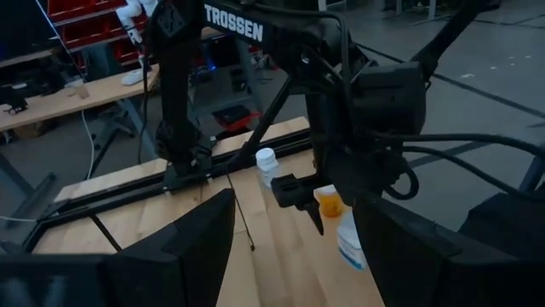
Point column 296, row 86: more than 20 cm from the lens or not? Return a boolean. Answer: true
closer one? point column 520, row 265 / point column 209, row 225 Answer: point column 520, row 265
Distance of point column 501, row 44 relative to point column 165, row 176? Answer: approximately 407.8 cm
